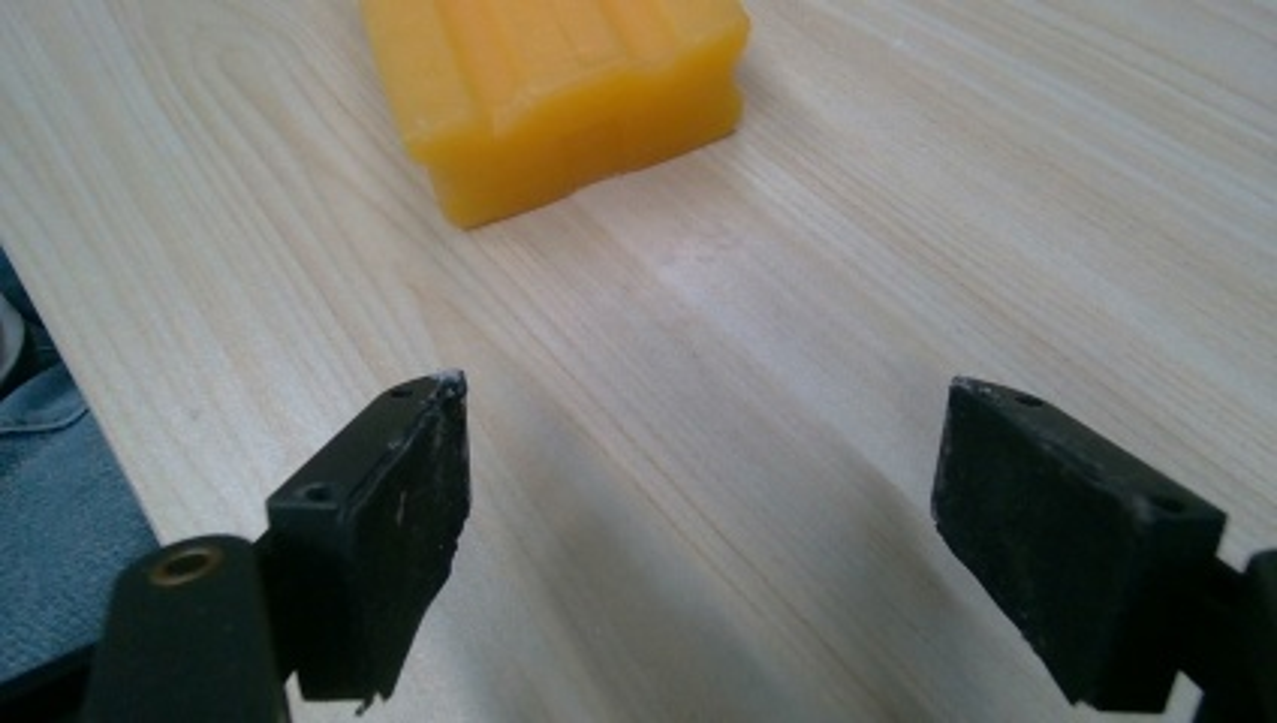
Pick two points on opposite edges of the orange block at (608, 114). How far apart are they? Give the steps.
Actual size ≈ 7.3 cm
Edge pixels: (393, 114), (739, 114)
Size in the image = 739 - 393 = 346 px
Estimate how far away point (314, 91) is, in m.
0.172
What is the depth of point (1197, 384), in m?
0.121
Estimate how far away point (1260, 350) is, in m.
0.122
